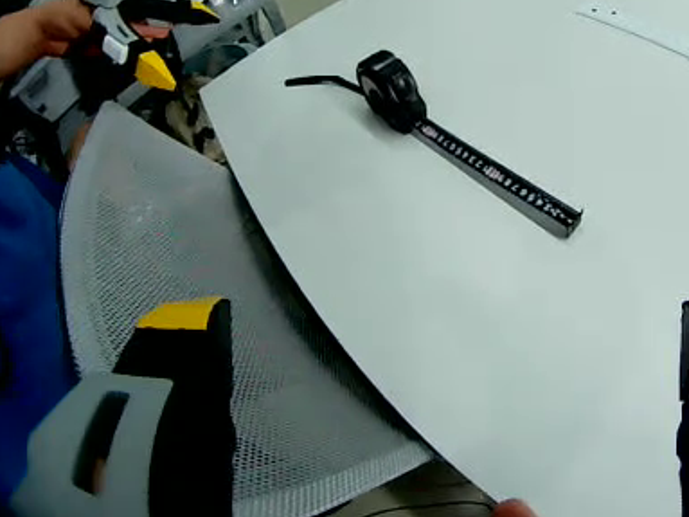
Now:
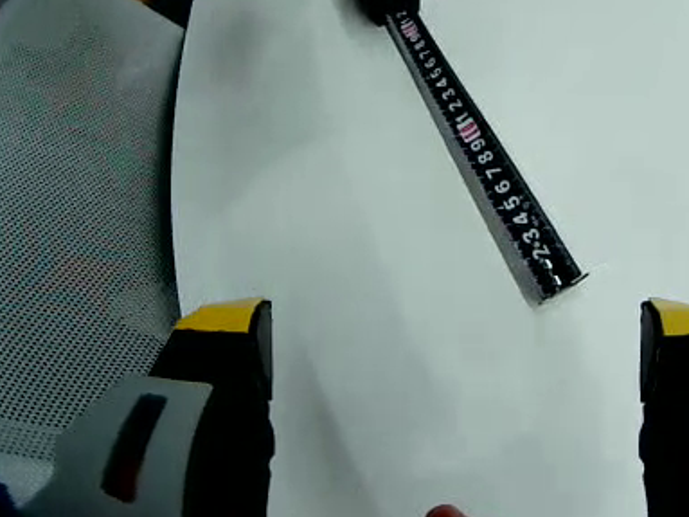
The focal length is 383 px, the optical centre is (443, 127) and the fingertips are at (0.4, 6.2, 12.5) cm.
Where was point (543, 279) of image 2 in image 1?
[563, 221]
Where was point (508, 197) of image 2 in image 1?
[528, 195]
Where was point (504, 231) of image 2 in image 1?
[533, 210]
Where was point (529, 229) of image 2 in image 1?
[545, 204]
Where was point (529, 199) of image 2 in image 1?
[538, 191]
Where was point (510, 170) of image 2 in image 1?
[522, 182]
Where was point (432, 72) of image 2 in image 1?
[456, 151]
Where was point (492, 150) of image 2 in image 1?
[509, 177]
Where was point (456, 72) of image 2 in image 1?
[471, 146]
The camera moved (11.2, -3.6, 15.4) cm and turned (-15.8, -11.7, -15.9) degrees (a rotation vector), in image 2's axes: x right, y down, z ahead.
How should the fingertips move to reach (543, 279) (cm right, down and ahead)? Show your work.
In image 1: (563, 221)
Lens distortion: large, but it has little effect on this depth
Without the rotation = (563, 221) rotated by (15.8, 11.7, 15.9) degrees = (630, 159)
Parallax in y = 159 - 279 = -120 px
Pixels from centre = 159 - 127 = 32 px
Depth = (focal length * move down - pixels from centre * move ahead) / parallax = (383 * (-3.6) - 32 * 15.4) / (-120) = (-1378.8 - 492.8) / (-120) = -1871.6 / (-120) = 15.6 cm
Right of the camera ~ 4.4 cm
Down from the camera ~ 6.7 cm
Offset = (right, down, depth) - fingertips = (4.4, 6.7, 15.6) - (0.4, 6.2, 12.5) = (4.0, 0.5, 3.1) cm
Between the fingers? no
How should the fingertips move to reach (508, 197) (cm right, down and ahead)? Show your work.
In image 1: (528, 195)
Lens distortion: small
Without the rotation = (528, 195) rotated by (15.8, 11.7, 15.9) degrees = (603, 123)
Parallax in x = 603 - 508 = 95 px
Pixels from centre = 603 - 443 = 160 px
Depth = (focal length * move right - pixels from centre * move ahead) / parallax = (383 * 11.2 - 160 * 15.4) / 95 = (4289.6 - 2464) / 95 = 1825.6 / 95 = 19.2 cm
Right of the camera = (x - centre x) * depth / focal length = (508 - 443) * 19.2 / 383 = 3.3 cm
Down from the camera = (y - centre y) * depth / focal length = (197 - 127) * 19.2 / 383 = 3.5 cm
Offset = (right, down, depth) - fingertips = (3.3, 3.5, 19.2) - (0.4, 6.2, 12.5) = (2.9, -2.7, 6.7) cm
Between the fingers? no
